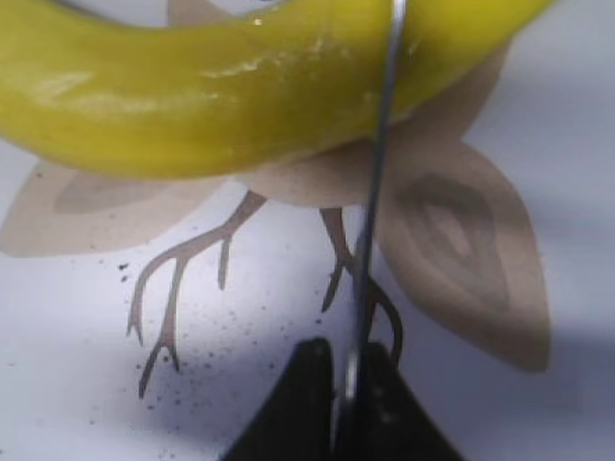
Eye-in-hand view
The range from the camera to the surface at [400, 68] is 13.8 cm.
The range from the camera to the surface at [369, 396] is 9.7 cm.
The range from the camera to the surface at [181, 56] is 13.6 cm.
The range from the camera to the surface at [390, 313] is 16.7 cm.
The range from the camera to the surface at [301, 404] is 9.5 cm.
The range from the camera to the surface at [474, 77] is 16.6 cm.
